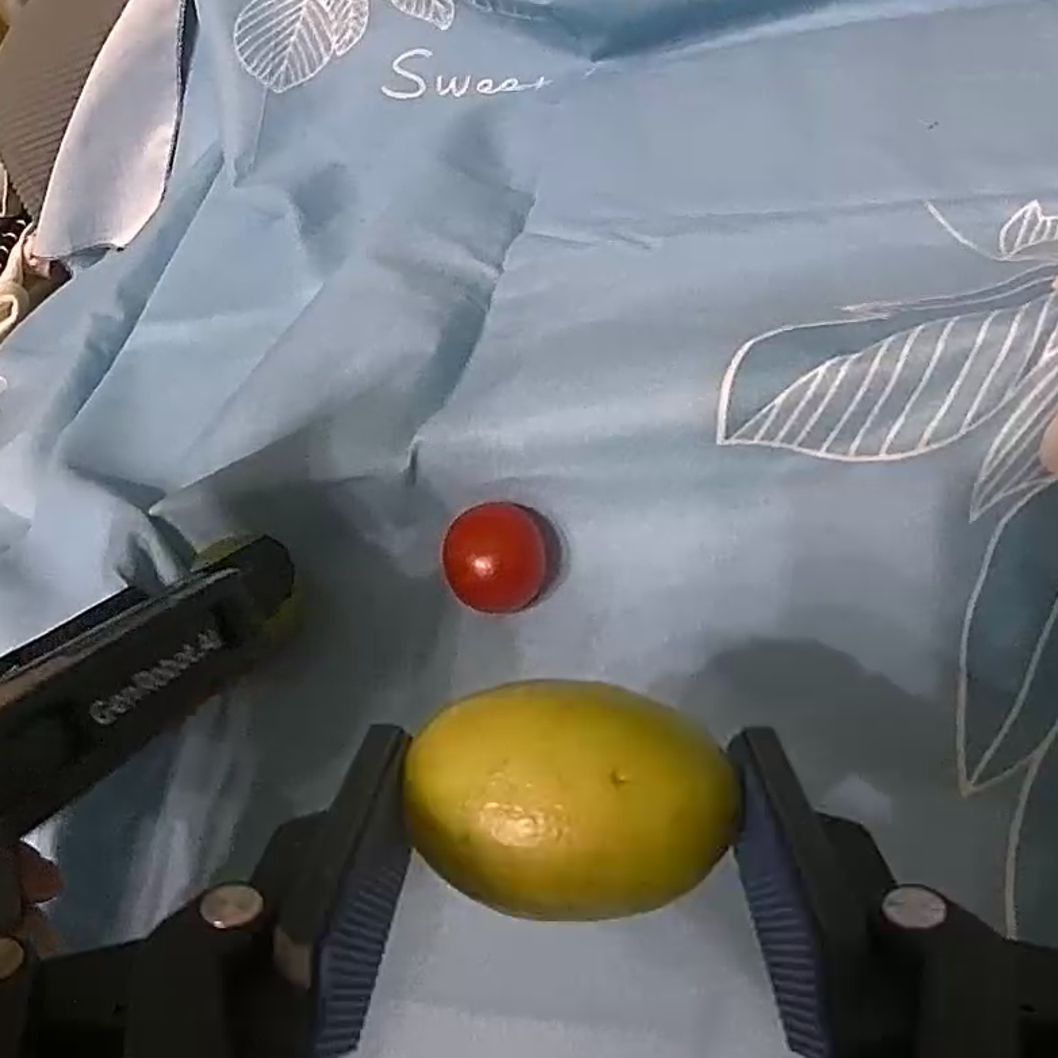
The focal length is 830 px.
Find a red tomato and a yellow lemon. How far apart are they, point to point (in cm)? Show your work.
Red tomato: pixel (497, 543), depth ≈ 20.7 cm
Yellow lemon: pixel (558, 800), depth ≈ 9.5 cm
Offset across the image ≈ 3.5 cm
Depth offset = 20.7 − 9.5 = 11.2 cm
Total distance = √(offset across the image² + depth offset²) = √(3.5² + 11.2²) = 11.7 cm
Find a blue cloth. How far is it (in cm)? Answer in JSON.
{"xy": [1038, 384], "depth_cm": 16.4}
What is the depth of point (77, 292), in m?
0.45
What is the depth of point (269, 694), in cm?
23.0
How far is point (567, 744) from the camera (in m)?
0.10
